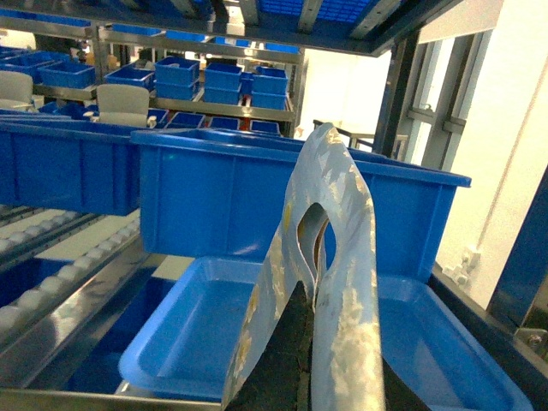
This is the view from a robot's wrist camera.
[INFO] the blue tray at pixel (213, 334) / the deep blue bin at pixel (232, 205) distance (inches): 6.9
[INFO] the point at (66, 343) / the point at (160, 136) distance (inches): 10.0
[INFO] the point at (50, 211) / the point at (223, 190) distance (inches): 21.8
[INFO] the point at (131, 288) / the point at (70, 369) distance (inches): 5.2
